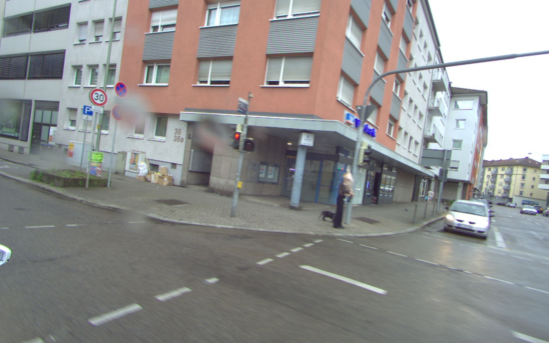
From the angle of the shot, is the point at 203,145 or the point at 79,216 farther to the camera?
the point at 203,145

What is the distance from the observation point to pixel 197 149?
1471 centimetres

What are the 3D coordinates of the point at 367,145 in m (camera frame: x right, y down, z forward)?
(4.21, -1.52, 13.04)

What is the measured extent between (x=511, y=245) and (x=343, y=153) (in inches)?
328

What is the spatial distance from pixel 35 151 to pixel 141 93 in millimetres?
12276

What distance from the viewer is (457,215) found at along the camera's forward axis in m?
13.0

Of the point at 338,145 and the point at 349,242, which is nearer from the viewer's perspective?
the point at 349,242

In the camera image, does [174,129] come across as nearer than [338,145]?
No

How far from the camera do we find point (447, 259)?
7.91 m

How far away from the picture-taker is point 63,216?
286 inches

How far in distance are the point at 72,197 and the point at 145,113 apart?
23.3ft

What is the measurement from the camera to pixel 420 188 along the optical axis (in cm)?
3234

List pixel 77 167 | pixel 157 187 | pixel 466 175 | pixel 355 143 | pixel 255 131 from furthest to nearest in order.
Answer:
pixel 466 175 > pixel 77 167 > pixel 157 187 > pixel 255 131 > pixel 355 143

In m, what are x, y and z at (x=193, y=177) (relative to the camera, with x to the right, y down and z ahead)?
(-4.29, -0.06, 14.78)

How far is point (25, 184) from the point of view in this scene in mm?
10960

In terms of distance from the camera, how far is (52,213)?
7380 mm

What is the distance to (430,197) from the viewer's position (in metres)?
34.3

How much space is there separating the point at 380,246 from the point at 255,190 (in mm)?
7049

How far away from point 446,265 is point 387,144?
13.0 meters

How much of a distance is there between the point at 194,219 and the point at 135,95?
1044 centimetres

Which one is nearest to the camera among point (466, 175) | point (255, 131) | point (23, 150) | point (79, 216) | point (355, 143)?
point (79, 216)

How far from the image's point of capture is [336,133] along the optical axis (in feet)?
34.3

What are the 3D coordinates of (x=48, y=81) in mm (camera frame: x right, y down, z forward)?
(-16241, -6734, 20178)
